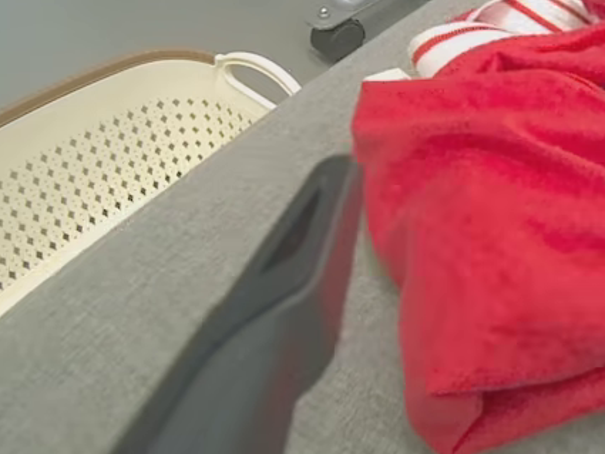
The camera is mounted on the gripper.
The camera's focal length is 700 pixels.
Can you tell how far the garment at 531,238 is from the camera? The camera is 0.155 m from the garment at 531,238.
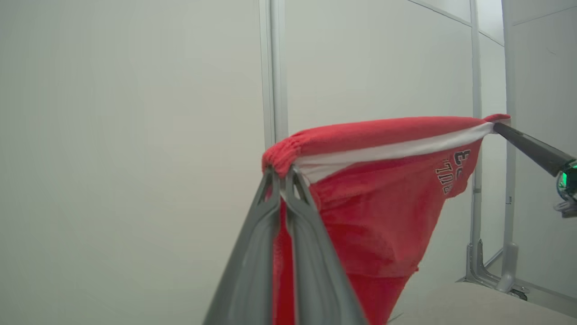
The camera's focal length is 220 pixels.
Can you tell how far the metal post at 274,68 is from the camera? The camera is 0.547 m from the metal post at 274,68.
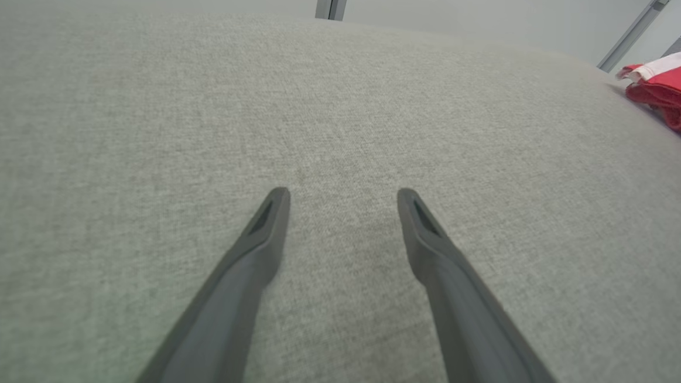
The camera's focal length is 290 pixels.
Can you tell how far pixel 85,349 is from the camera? The camera is 0.073 m from pixel 85,349.
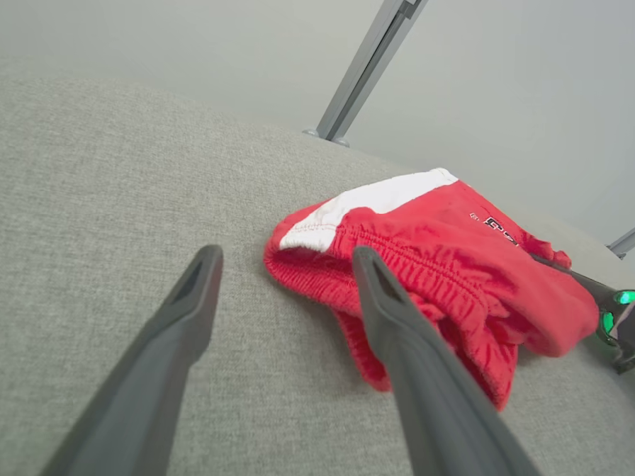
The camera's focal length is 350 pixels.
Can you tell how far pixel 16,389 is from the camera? The camera is 0.100 m from pixel 16,389.
